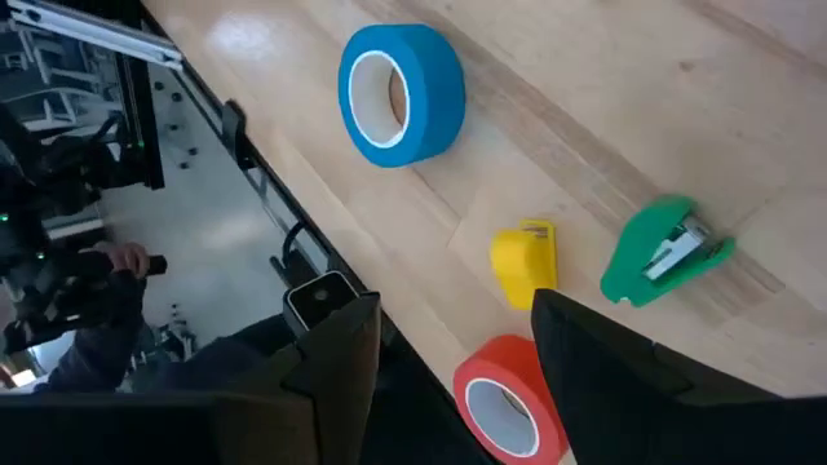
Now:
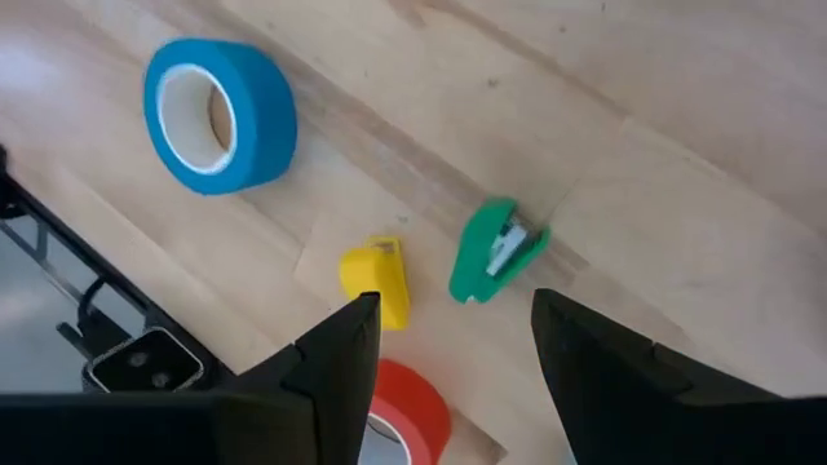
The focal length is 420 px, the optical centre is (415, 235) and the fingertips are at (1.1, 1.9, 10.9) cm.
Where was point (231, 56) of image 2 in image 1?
[411, 41]
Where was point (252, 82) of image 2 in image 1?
[427, 64]
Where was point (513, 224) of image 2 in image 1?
[686, 229]
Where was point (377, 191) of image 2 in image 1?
[538, 175]
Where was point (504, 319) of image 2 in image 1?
[661, 327]
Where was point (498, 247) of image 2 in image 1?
[664, 251]
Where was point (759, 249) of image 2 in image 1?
out of view
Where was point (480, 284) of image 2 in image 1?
[636, 287]
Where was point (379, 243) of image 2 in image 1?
[532, 227]
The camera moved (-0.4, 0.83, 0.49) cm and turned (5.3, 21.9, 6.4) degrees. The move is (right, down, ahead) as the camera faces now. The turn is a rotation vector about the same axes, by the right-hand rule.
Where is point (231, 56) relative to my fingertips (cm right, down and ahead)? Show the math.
Match in image 1: (411, 41)
Lens distortion: small
Without the rotation = (411, 41) rotated by (-5.3, -21.9, -6.4) degrees = (224, 83)
Disparity in y = 83 - 56 = 27 px
Pixels from centre = 83 - 235 = -152 px
Depth = (focal length × move down - pixels from centre × move ahead) / disparity = (420 × 0.83 - (-152) × 0.49) / 27 = (348.6 - (-74.48)) / 27 = 423.08 / 27 = 15.7 cm
Right of the camera = (x - centre x) × depth / focal length = (231 - 415) × 15.7 / 420 = -6.9 cm
Down from the camera = (y - centre y) × depth / focal length = (56 - 235) × 15.7 / 420 = -6.7 cm
From the fingertips = (right, down, depth) - fingertips = (-6.9, -6.7, 15.7) - (1.1, 1.9, 10.9) = (-8.0, -8.6, 4.8) cm
Between the fingers? no
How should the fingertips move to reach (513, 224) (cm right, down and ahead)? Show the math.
Match in image 1: (686, 229)
Lens distortion: small
Without the rotation = (686, 229) rotated by (-5.3, -21.9, -6.4) degrees = (496, 249)
Disparity in y = 249 - 224 = 25 px
Pixels from centre = 249 - 235 = 14 px
Depth = (focal length × move down - pixels from centre × move ahead) / disparity = (420 × 0.83 - 14 × 0.49) / 25 = (348.6 - 6.86) / 25 = 341.74 / 25 = 13.7 cm
Right of the camera = (x - centre x) × depth / focal length = (513 - 415) × 13.7 / 420 = 3.2 cm
Down from the camera = (y - centre y) × depth / focal length = (224 - 235) × 13.7 / 420 = -0.4 cm
From the fingertips = (right, down, depth) - fingertips = (3.2, -0.4, 13.7) - (1.1, 1.9, 10.9) = (2.1, -2.3, 2.8) cm
Between the fingers? no
